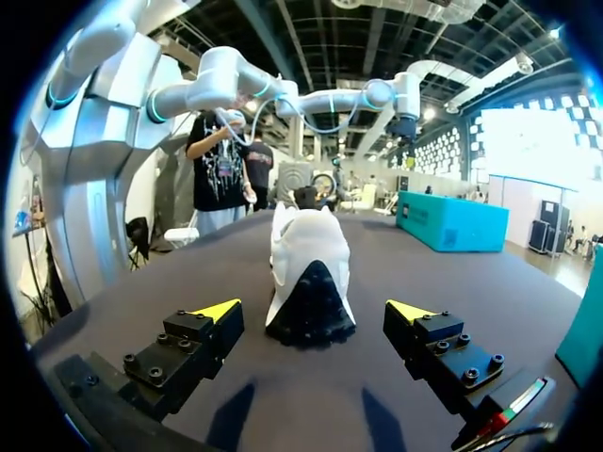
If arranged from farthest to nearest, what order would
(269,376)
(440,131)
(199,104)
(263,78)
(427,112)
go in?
(440,131) → (427,112) → (263,78) → (199,104) → (269,376)

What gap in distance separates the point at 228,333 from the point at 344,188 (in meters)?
3.930

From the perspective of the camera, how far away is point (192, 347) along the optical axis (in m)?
0.058

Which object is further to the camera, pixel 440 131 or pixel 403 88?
pixel 440 131

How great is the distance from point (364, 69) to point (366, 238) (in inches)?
203.29

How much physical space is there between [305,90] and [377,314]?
629.4 cm

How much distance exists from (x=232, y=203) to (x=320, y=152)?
6.022 m

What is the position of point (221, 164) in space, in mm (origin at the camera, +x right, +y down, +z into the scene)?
(-550, -400, 1038)

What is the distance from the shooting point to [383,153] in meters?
6.505

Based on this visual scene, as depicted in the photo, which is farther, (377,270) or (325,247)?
(377,270)

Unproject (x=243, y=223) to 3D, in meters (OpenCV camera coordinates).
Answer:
(-0.257, -0.029, 0.685)

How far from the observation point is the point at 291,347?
0.165 m

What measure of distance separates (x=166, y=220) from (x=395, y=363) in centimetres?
317.3

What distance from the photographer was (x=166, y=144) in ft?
6.987

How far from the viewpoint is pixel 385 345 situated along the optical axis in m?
0.167

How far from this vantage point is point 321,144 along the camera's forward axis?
6678 millimetres

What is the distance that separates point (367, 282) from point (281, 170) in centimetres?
341.2

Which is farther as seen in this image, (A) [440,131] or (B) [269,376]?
(A) [440,131]

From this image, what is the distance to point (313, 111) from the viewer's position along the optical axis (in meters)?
0.741

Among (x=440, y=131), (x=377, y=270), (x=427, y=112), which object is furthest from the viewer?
(x=440, y=131)

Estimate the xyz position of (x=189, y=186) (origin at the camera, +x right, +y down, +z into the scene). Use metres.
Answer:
(-1.690, -0.607, 2.257)

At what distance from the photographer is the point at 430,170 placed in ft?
19.820

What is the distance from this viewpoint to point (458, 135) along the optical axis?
4.669 m
